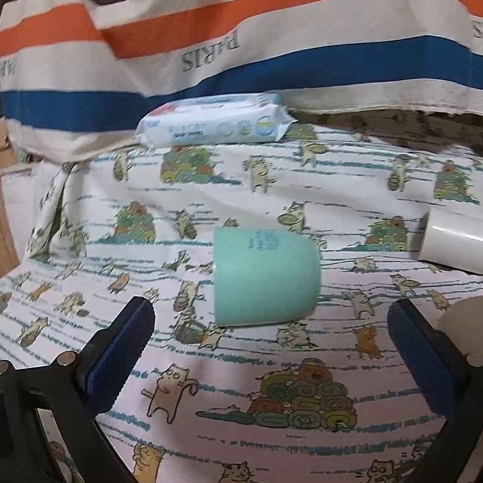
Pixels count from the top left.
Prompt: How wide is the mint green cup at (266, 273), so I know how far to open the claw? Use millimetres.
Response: 86

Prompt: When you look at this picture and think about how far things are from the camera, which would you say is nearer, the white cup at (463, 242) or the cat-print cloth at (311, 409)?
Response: cat-print cloth

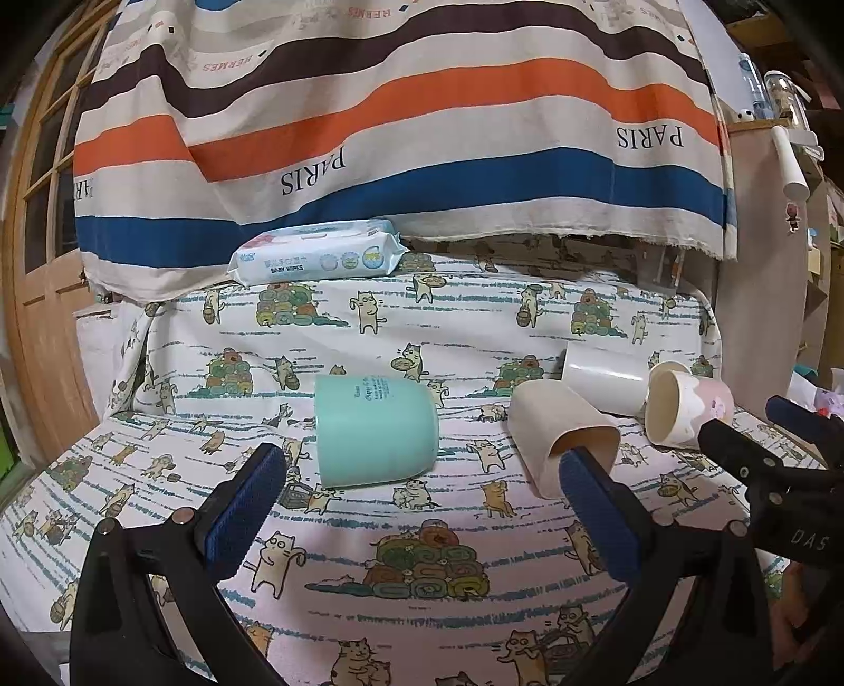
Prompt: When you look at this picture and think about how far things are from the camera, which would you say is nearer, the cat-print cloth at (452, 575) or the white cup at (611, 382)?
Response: cat-print cloth

